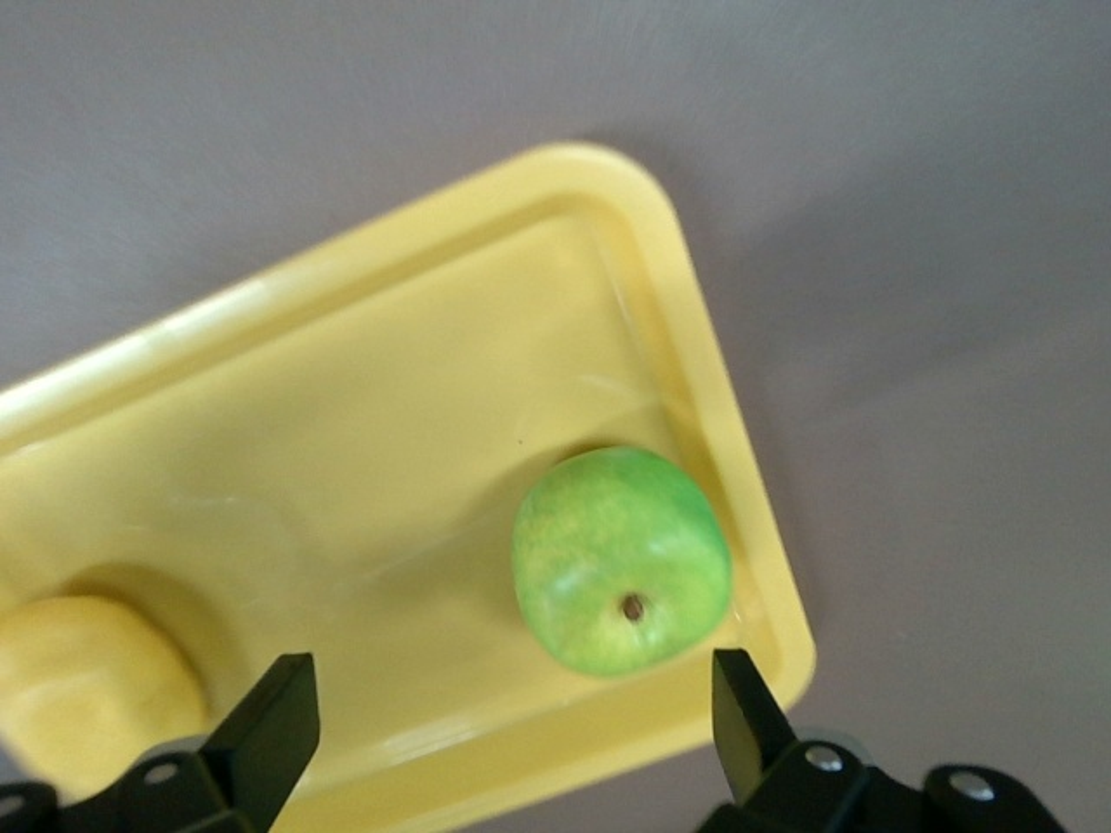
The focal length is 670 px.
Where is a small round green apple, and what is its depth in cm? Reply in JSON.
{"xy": [622, 561], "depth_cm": 22.2}
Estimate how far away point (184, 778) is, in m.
0.102
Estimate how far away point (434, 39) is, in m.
0.216
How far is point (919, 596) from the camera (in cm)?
32.2
